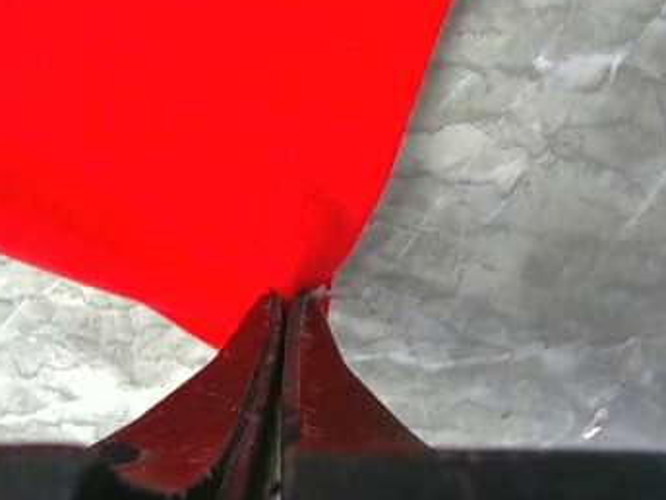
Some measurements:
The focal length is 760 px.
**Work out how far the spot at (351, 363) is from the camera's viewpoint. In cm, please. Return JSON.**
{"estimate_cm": 17.9}

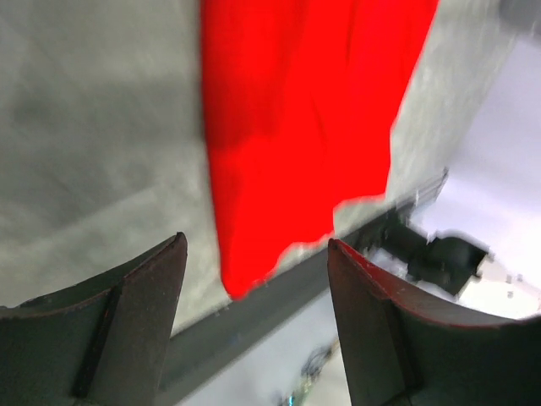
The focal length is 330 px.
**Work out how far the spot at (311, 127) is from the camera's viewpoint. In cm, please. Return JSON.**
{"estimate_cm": 23.5}

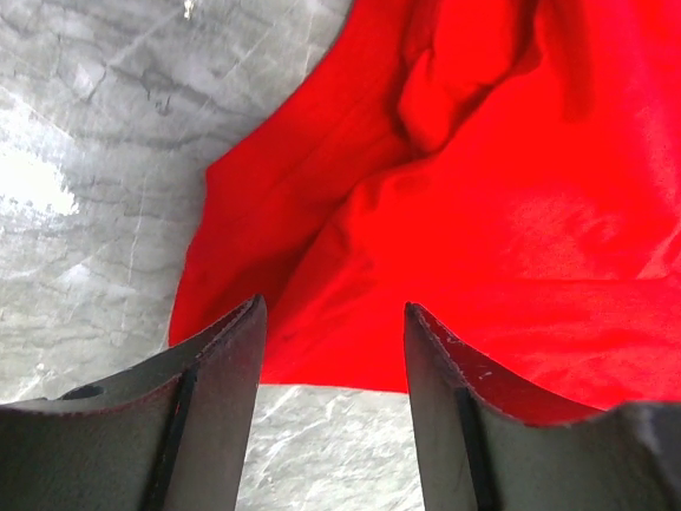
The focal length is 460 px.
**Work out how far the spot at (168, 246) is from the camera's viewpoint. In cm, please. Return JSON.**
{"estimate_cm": 16.4}

